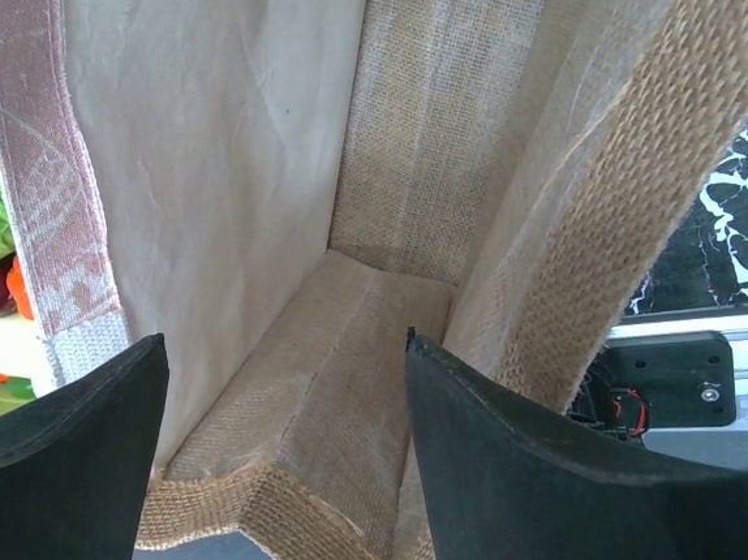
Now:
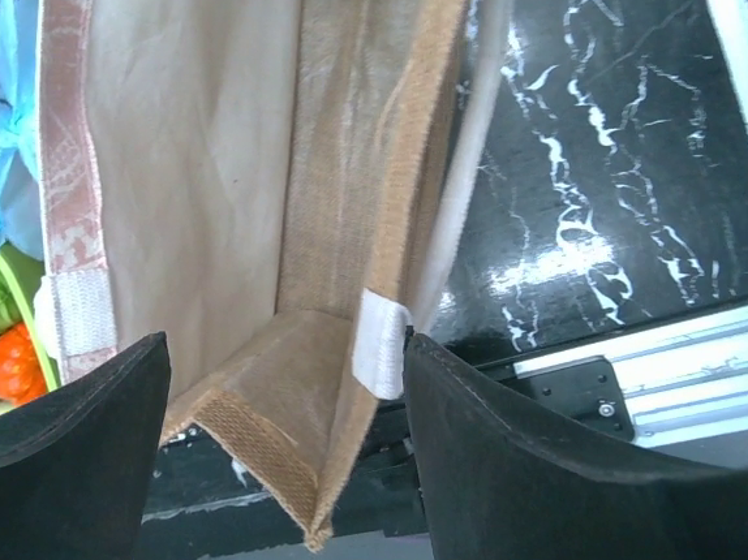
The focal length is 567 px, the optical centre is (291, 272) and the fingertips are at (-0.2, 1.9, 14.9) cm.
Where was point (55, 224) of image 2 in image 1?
[42, 275]
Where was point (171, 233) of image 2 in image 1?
[205, 213]
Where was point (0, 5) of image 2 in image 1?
out of view
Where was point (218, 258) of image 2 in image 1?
[263, 212]
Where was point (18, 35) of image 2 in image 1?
out of view
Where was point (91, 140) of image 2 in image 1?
[83, 139]
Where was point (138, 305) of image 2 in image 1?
[165, 328]
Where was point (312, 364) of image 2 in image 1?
[376, 373]
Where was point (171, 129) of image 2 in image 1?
[201, 70]
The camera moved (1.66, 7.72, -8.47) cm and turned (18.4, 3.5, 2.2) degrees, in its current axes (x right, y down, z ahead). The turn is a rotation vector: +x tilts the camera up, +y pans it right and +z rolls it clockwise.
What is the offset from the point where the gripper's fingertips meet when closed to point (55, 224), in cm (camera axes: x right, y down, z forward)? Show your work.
Same point in image 1: (42, 275)
Lens distortion: small
With the camera's turn undone = (42, 275) rotated by (-18.4, -3.5, -2.2) degrees = (-13, 479)
Parallax in y = 479 - 224 = 255 px
Pixels from centre = 479 - 272 = 207 px
Depth = (focal length * move down - pixels from centre * move ahead) / parallax = (567 * 7.72 - 207 * (-8.47)) / 255 = (4377.24 - (-1753.29)) / 255 = 6130.53 / 255 = 24.0 cm
Right of the camera = (x - centre x) * depth / focal length = (55 - 291) * 24.0 / 567 = -10.0 cm
Down from the camera = (y - centre y) * depth / focal length = (224 - 272) * 24.0 / 567 = -2.0 cm
Offset = (right, down, depth) - fingertips = (-10.0, -2.0, 24.0) - (-0.2, 1.9, 14.9) = (-9.8, -3.9, 9.1) cm
Between the fingers? no
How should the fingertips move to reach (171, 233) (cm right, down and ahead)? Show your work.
Same point in image 1: (205, 213)
Lens distortion: small
With the camera's turn undone = (205, 213) rotated by (-18.4, -3.5, -2.2) degrees = (168, 402)
Parallax in y = 402 - 233 = 169 px
Pixels from centre = 402 - 272 = 130 px
Depth = (focal length * move down - pixels from centre * move ahead) / parallax = (567 * 7.72 - 130 * (-8.47)) / 169 = (4377.24 - (-1101.1)) / 169 = 5478.34 / 169 = 32.4 cm
Right of the camera = (x - centre x) * depth / focal length = (171 - 291) * 32.4 / 567 = -6.9 cm
Down from the camera = (y - centre y) * depth / focal length = (233 - 272) * 32.4 / 567 = -2.2 cm
Offset = (right, down, depth) - fingertips = (-6.9, -2.2, 32.4) - (-0.2, 1.9, 14.9) = (-6.7, -4.1, 17.5) cm
Between the fingers? no
